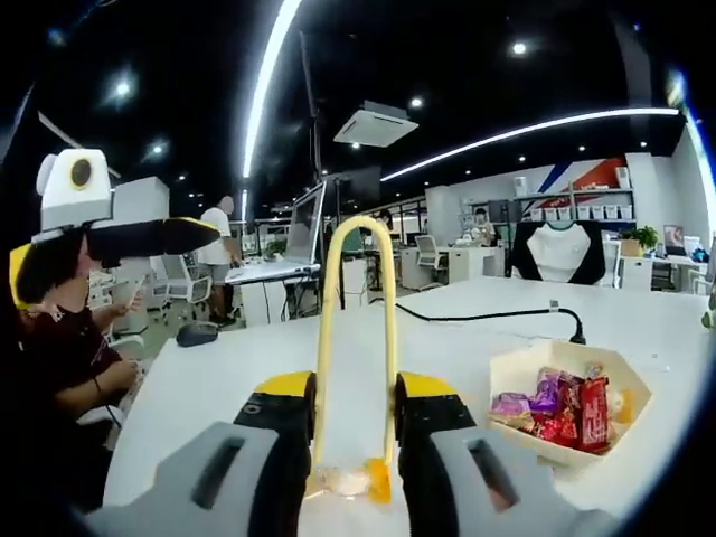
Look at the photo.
range to the point at (369,442) ... 0.17 m
camera range to the point at (517,195) ... 3.93 m
camera-to-point at (412,283) distance ... 4.21 m
the point at (348,300) depth ... 2.01 m
camera range to the point at (449,236) ... 5.49 m
depth reading for the point at (167,323) ... 2.43 m
sensor-to-point at (347,194) distance ... 1.89 m
